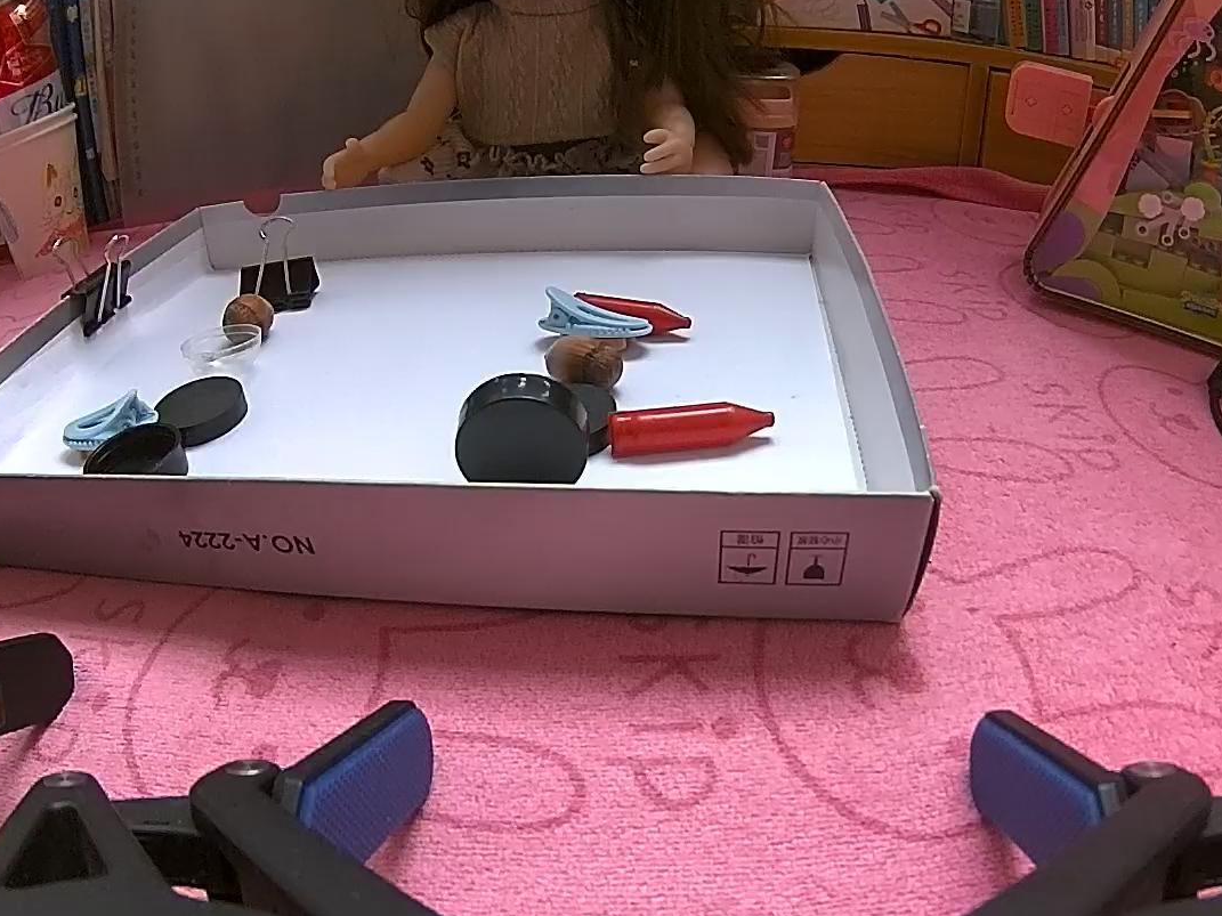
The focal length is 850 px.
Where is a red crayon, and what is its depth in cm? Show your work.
Location: (676, 428)
Endpoints: (609, 435), (774, 421)
Size in pixels = sqrt((774 - 609)**2 + (435 - 421)**2) = 166 px
Physical size ~ 4.6 cm
Distance = focal length * physical size / size in pixels = 850 * 4.6 / 166 = 23.6 cm
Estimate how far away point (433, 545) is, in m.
0.17
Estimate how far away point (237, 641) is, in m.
0.17
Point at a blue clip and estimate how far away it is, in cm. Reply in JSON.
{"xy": [87, 434], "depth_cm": 22.3}
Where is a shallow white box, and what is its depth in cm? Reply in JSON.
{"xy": [340, 491], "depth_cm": 16.5}
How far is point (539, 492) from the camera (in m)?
0.17
